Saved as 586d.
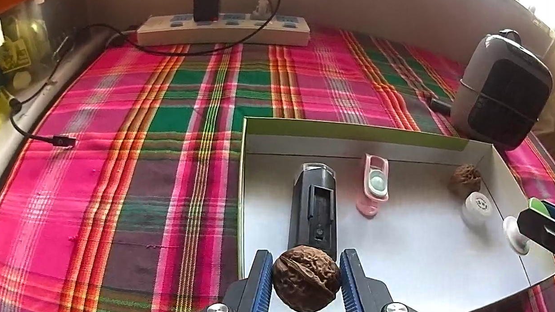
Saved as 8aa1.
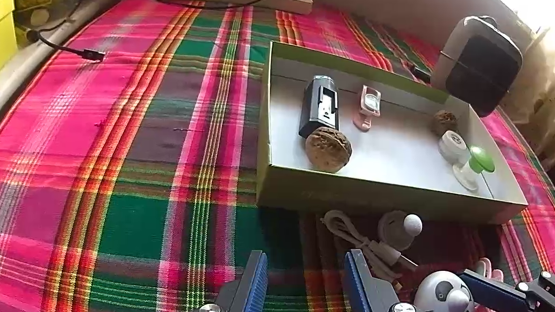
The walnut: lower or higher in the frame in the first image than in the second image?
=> lower
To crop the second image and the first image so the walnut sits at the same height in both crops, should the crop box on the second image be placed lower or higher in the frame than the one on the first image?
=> higher
